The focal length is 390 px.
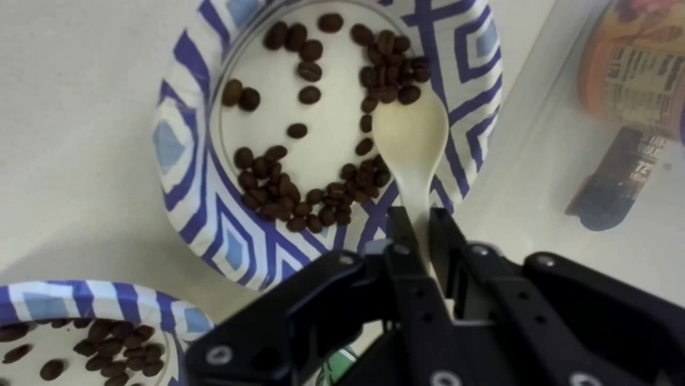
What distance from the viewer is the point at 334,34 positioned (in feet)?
0.561

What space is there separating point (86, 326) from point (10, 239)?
4.8cm

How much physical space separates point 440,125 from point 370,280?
9.6 cm

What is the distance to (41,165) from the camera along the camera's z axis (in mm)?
140

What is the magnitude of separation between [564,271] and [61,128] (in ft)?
0.561

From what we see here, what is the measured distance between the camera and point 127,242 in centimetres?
16.8

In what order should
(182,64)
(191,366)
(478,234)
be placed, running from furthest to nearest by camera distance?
(478,234), (182,64), (191,366)

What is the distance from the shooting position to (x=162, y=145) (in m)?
0.123

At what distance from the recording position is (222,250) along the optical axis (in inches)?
6.23

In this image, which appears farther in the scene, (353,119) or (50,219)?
(353,119)

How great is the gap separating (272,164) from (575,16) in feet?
0.680

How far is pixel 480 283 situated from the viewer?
0.107 meters

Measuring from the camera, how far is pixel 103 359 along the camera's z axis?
0.180 m

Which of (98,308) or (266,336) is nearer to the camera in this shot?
(266,336)

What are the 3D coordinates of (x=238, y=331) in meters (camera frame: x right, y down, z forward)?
(-0.025, 0.031, 0.090)

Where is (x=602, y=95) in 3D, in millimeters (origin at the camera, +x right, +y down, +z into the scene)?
(156, -60, 238)

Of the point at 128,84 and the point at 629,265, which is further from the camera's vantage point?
the point at 629,265

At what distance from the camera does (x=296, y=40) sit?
16.3 cm

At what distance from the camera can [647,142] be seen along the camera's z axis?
0.272 meters

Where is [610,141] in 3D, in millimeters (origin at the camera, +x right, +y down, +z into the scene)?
(190, -38, 282)

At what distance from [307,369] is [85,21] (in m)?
0.128

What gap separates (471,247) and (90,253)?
0.151 m

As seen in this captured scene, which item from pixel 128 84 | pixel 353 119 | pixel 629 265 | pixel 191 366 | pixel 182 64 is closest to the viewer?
pixel 191 366
